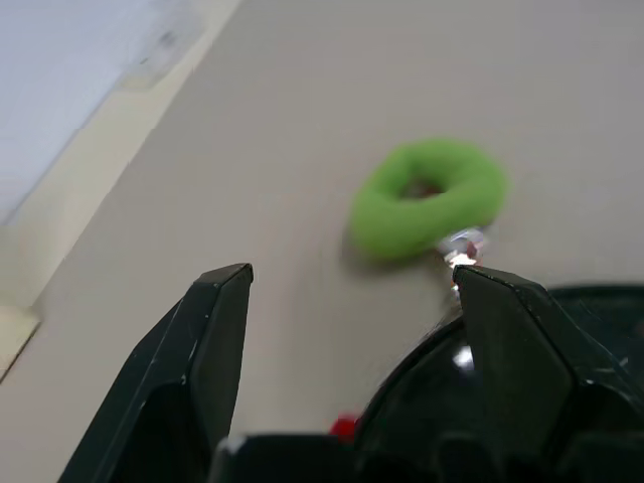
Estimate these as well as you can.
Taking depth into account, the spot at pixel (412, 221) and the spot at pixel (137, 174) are 30.6 centimeters apart.
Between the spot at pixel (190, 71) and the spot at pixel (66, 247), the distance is 23.4 centimeters.
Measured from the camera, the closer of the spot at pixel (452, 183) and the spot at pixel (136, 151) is the spot at pixel (452, 183).
